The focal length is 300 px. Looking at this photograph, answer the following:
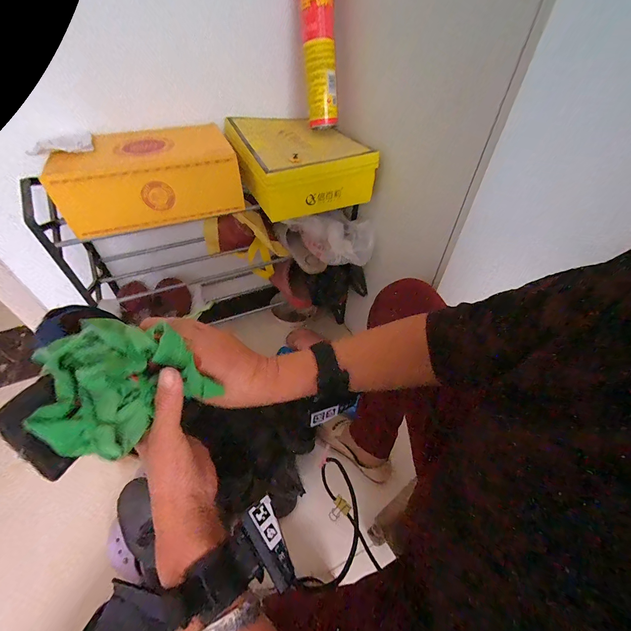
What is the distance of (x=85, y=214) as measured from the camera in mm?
525

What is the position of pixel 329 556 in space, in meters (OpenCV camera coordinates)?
(0.030, 0.526, 0.651)

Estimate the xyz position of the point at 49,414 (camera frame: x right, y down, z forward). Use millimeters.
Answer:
(-201, 75, 225)

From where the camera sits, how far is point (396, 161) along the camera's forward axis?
50.6 cm

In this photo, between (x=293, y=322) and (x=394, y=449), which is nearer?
(x=394, y=449)

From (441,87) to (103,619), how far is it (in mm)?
948

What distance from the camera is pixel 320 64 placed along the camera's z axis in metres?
0.59

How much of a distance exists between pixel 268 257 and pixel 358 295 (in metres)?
0.28

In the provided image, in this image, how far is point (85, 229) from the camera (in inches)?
21.35

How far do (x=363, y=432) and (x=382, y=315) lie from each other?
12.86 inches

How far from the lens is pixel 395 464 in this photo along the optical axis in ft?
2.27

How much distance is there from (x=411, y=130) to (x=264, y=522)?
1.700ft

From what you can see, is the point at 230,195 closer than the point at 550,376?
No

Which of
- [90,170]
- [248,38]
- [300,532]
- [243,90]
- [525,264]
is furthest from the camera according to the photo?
[243,90]

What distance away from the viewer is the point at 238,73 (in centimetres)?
86.3

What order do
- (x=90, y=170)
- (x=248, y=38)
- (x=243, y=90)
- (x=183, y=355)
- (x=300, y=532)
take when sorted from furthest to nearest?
(x=243, y=90) → (x=248, y=38) → (x=300, y=532) → (x=90, y=170) → (x=183, y=355)

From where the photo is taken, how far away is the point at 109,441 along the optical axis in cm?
24.1

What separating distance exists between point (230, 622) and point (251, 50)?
1.08 m

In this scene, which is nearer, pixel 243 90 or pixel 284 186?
pixel 284 186

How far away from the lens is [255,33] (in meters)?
0.73

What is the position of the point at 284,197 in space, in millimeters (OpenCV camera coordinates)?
(-74, -284, 718)

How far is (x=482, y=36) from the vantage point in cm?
21.2

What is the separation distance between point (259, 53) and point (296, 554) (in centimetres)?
120.8
